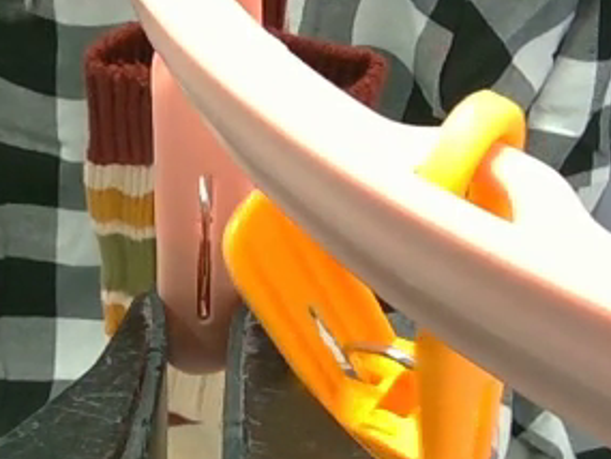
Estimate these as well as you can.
What is the direct line distance between the point at <31, 18> and the point at <84, 262>, in millimetres? Tell me briefly.
Answer: 153 mm
How far away from the viewer does the point at <397, 277> sit, in millimetres? Tell me briefly.
Answer: 82 mm.
Is the camera more than 940 mm away from the point at <84, 262>?
Answer: no
Depth reading at the point at <189, 5>, in millimetres? Tell me briefly.
Answer: Estimated at 99 mm.
How much distance separates the camera from the point at <69, 269>, in millimetres? Tell me briefly.
Answer: Depth: 475 mm.
Which is closer to where the photo was taken from, the point at <146, 430> or the point at <31, 18>? Tell me briefly.
Answer: The point at <146, 430> is closest.
Determine the distance from the point at <69, 269> to the point at <397, 277>. I need it in millimetres. Tell me briefly.
Answer: roughly 419 mm
